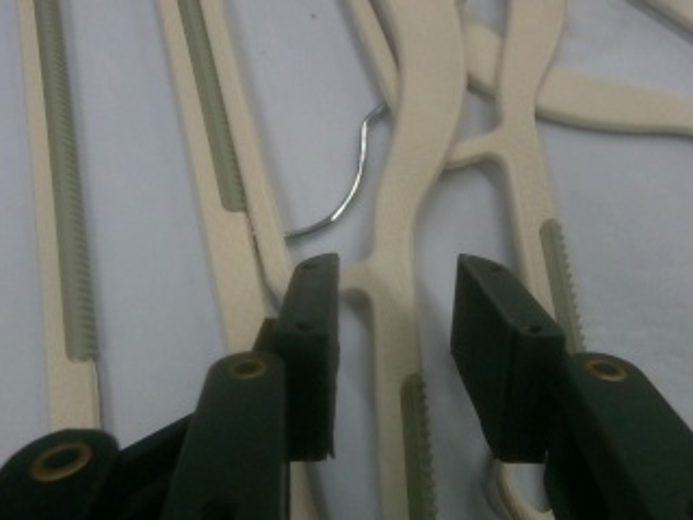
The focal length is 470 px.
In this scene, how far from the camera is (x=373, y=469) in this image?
108mm

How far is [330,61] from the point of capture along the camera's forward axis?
14.9 cm

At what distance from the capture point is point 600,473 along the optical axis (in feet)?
0.175

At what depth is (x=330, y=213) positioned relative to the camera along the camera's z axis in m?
0.131

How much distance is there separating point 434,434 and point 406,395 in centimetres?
1.1

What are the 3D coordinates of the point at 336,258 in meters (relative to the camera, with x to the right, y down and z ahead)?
(-0.002, 0.000, 0.100)

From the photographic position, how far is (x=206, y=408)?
0.061 m

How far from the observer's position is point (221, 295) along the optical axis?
12.2 cm

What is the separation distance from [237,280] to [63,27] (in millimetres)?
112

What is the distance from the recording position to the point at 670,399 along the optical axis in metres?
0.111

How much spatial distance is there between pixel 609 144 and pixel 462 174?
45 mm

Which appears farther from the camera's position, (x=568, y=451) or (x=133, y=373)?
(x=133, y=373)

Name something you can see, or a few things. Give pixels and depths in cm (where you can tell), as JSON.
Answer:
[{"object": "thin wire hook", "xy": [356, 185]}, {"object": "ribbed grey strip", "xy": [414, 432], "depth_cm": 10.8}]

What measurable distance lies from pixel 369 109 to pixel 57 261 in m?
0.098

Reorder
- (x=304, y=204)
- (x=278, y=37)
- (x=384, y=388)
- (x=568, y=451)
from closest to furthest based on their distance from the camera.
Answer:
(x=568, y=451)
(x=384, y=388)
(x=304, y=204)
(x=278, y=37)

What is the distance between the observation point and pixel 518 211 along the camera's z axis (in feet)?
0.417

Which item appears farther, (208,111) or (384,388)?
(208,111)

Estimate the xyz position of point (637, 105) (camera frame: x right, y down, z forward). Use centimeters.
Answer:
(8.6, -4.6, 13.7)
